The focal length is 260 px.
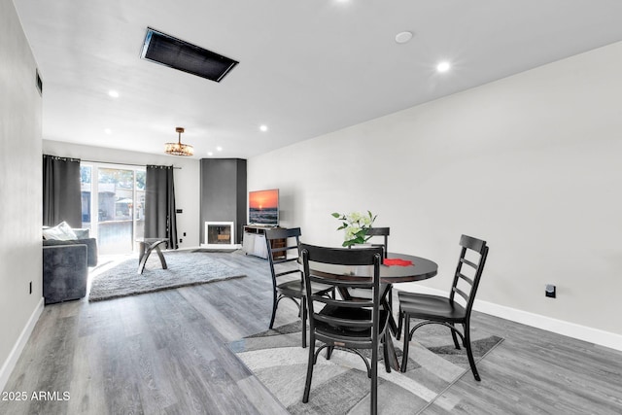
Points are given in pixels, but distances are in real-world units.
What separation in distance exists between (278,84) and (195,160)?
18.0 feet

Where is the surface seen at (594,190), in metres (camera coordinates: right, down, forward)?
(2.53, -0.15, 2.36)

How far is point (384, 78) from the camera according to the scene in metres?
2.88

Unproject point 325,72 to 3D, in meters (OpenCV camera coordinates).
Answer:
(0.15, -1.42, 2.78)

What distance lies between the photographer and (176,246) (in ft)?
23.4

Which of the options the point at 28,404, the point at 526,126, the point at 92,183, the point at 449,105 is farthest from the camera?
the point at 92,183

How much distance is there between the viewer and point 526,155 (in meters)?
2.72

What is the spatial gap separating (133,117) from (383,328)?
4.57 meters

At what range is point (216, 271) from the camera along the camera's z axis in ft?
15.2

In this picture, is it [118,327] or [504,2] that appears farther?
[118,327]

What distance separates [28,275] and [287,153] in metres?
4.59

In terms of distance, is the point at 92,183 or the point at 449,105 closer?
the point at 449,105

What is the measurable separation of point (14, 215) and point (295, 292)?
223cm

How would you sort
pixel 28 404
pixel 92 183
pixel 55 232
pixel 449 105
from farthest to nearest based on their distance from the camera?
pixel 92 183, pixel 55 232, pixel 449 105, pixel 28 404

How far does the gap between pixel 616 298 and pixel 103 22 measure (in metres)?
4.74

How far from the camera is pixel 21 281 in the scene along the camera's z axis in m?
2.22

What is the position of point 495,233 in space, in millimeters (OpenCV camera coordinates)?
(2036, 290, 2924)

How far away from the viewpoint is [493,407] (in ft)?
5.13

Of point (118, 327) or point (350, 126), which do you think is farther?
point (350, 126)

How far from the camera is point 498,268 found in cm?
290

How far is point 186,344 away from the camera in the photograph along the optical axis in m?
2.26

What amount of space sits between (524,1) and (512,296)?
2.64m

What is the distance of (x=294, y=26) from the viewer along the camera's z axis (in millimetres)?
2076
